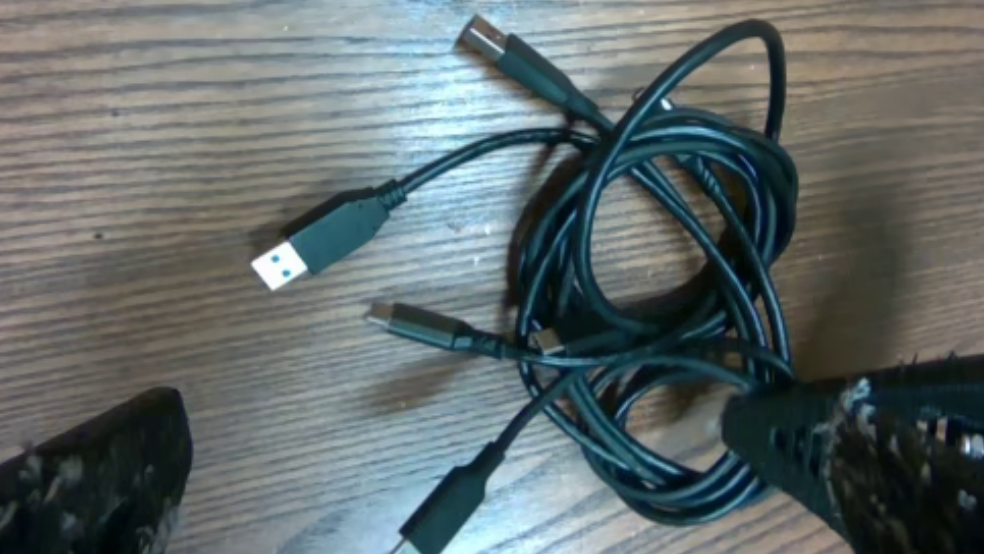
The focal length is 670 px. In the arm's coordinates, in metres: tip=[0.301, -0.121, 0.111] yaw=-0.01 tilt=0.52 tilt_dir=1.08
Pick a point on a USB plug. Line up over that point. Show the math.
USB plug: pixel (290, 261)
Where the gripper would land: (420, 298)
Gap right in the picture ~ -0.039 m
Gap up in the picture ~ 0.014 m
Picture right, in the arm's axes = (cos(yaw), sin(yaw)) = (cos(-0.01), sin(-0.01)) = (1.000, -0.010)
Picture up, in the arm's axes = (-sin(yaw), cos(yaw)) = (0.010, 1.000)
Move = gap right * picture right + gap up * picture up = -0.039 * (1.000, -0.010) + 0.014 * (0.010, 1.000) = (-0.039, 0.014) m
Goal = tip + move = (0.301, -0.121) + (-0.039, 0.014) = (0.262, -0.107) m
Length of the move = sqrt((-0.039)**2 + 0.014**2) = 0.041 m
Lined up before the move (within 0.02 m)? 0.041 >= 0.02, so no
